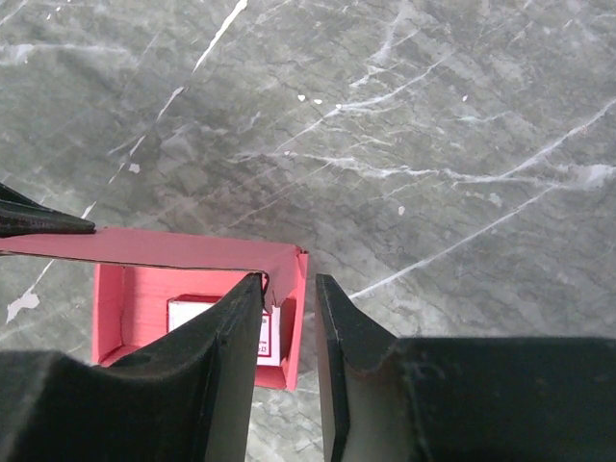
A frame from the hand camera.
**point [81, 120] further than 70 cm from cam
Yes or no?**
No.

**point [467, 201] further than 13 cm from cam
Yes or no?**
Yes.

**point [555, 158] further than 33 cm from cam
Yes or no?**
No.

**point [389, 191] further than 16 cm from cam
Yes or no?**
Yes.

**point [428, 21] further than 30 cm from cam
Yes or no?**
No.

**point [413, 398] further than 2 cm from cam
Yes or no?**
Yes.

